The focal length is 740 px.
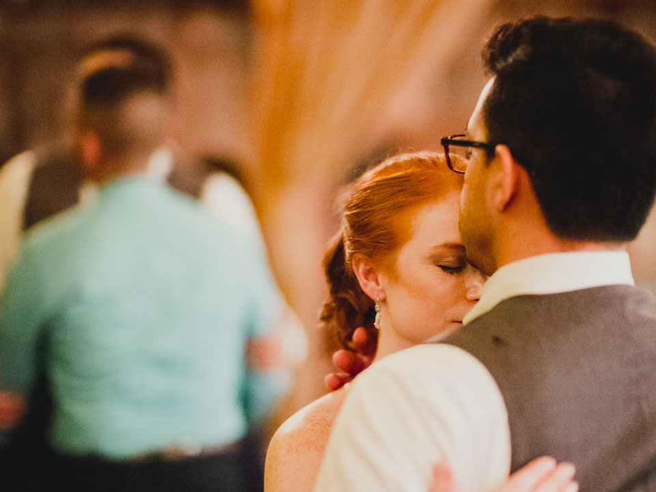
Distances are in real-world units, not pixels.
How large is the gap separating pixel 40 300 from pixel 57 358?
18 cm

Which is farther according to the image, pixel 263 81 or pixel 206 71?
pixel 206 71

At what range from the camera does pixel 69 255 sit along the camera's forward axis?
218 centimetres

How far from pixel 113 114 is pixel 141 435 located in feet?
3.20

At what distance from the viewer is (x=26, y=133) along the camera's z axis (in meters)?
4.68

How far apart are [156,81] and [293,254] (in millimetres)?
1494

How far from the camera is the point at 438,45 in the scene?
125 inches

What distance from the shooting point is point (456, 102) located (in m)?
4.98

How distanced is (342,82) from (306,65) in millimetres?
174

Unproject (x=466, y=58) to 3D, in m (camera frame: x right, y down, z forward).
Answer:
(0.92, -1.25, 4.95)

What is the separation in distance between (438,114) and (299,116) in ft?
5.97

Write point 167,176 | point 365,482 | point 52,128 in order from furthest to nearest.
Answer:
point 52,128 > point 167,176 > point 365,482

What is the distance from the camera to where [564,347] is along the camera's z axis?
2.88ft

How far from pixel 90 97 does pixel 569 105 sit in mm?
1762

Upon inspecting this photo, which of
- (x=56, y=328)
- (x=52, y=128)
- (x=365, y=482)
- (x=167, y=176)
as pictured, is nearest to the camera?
(x=365, y=482)

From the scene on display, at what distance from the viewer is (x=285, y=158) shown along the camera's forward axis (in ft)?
11.5

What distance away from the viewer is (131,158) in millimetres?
2278

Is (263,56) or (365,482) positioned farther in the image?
(263,56)

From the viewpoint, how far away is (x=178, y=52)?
4789 mm

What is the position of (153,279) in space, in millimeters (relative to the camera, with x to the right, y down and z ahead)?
(-517, 99, 2222)

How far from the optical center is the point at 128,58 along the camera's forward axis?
232cm

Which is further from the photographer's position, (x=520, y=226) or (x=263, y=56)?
(x=263, y=56)

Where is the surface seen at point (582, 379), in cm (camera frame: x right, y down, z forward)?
(31, 16, 88)
